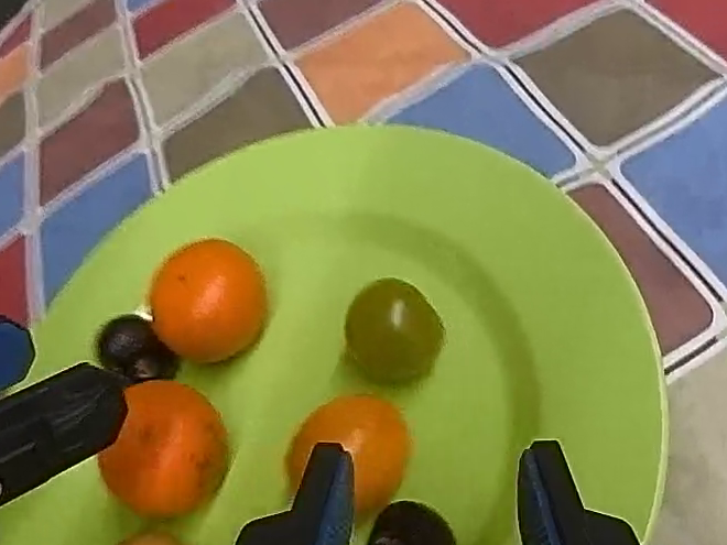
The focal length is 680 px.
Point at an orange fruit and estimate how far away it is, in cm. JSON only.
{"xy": [207, 292], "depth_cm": 19.7}
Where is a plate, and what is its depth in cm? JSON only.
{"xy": [550, 347], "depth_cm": 18.5}
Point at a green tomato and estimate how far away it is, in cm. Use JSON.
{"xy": [391, 322], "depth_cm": 18.9}
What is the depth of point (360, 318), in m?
0.192
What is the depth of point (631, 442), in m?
0.161
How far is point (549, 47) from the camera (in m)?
0.275
